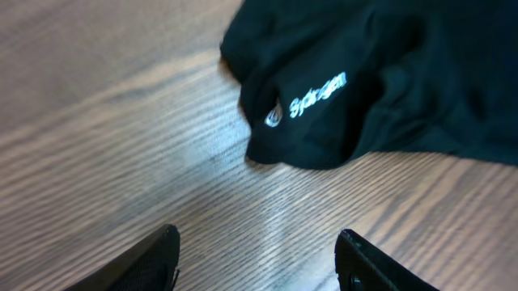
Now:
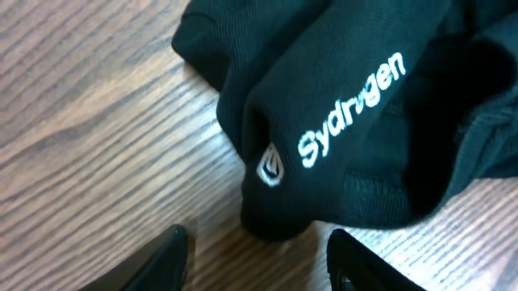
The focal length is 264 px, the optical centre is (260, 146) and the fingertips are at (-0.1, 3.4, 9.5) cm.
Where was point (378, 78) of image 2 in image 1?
[332, 83]
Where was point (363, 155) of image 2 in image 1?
[318, 131]
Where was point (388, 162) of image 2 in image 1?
[331, 137]
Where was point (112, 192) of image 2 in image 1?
[163, 133]
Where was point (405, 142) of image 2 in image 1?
[343, 127]
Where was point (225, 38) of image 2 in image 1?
[256, 52]
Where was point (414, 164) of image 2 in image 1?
[346, 140]
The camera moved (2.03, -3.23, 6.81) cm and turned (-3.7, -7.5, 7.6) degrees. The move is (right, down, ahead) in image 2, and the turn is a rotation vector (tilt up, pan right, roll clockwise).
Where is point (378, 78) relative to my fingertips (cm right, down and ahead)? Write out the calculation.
In image 1: (332, 83)
Lens distortion: small
Corrected for the turn = (332, 83) rotated by (3.7, 7.5, -7.6) degrees = (362, 49)
Shift in y = 49 - 78 = -29 px
Pixels from centre = 49 - 146 = -97 px
Depth = (focal length × move down - pixels from centre × move ahead) / shift = (264 × (-3.23) - (-97) × 6.81) / (-29) = (-852.72 - (-660.57)) / (-29) = -192.15 / (-29) = 6.6 cm
Right of the camera = (x - centre x) × depth / focal length = (378 - 260) × 6.6 / 264 = 2.9 cm
Down from the camera = (y - centre y) × depth / focal length = (78 - 146) × 6.6 / 264 = -1.7 cm
From the fingertips = (right, down, depth) - fingertips = (2.9, -1.7, 6.6) - (-0.1, 3.4, 9.5) = (3.0, -5.1, -2.9) cm
If I closed now, would that point be between the fingertips? no
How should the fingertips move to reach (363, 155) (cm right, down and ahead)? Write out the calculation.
In image 1: (318, 131)
Lens distortion: small
Corrected for the turn = (318, 131) rotated by (3.7, 7.5, -7.6) degrees = (352, 103)
Shift in y = 103 - 155 = -52 px
Pixels from centre = 103 - 146 = -43 px
Depth = (focal length × move down - pixels from centre × move ahead) / shift = (264 × (-3.23) - (-43) × 6.81) / (-52) = (-852.72 - (-292.83)) / (-52) = -559.89 / (-52) = 10.8 cm
Right of the camera = (x - centre x) × depth / focal length = (363 - 260) × 10.8 / 264 = 4.2 cm
Down from the camera = (y - centre y) × depth / focal length = (155 - 146) × 10.8 / 264 = 0.4 cm
From the fingertips = (right, down, depth) - fingertips = (4.2, 0.4, 10.8) - (-0.1, 3.4, 9.5) = (4.3, -3.0, 1.3) cm
If I closed now, would that point be between the fingertips? no
